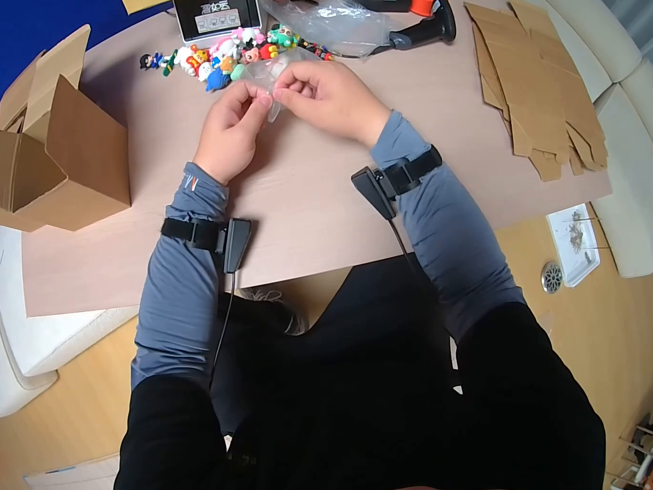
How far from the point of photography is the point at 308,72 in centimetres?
28.9

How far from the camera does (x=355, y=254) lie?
0.396m

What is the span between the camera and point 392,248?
0.399 metres

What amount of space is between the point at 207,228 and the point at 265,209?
9.2 centimetres

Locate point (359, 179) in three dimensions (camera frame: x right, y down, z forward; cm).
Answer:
(4.1, -8.0, 35.8)

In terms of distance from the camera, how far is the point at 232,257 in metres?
0.353

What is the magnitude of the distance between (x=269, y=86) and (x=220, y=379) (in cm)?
51.0

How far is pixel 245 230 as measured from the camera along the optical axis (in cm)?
35.5

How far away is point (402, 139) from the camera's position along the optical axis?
307 mm

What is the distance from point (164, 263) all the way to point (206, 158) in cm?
13.3

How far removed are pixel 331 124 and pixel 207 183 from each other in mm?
157

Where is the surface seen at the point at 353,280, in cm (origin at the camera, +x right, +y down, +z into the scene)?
(5.7, 7.5, 62.4)

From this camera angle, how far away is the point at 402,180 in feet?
1.052

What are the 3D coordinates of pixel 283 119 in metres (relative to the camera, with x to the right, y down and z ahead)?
(-0.060, -0.182, 0.397)

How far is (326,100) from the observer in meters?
0.297

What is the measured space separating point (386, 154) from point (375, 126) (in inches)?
1.33

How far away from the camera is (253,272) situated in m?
0.388

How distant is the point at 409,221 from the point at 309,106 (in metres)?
0.179
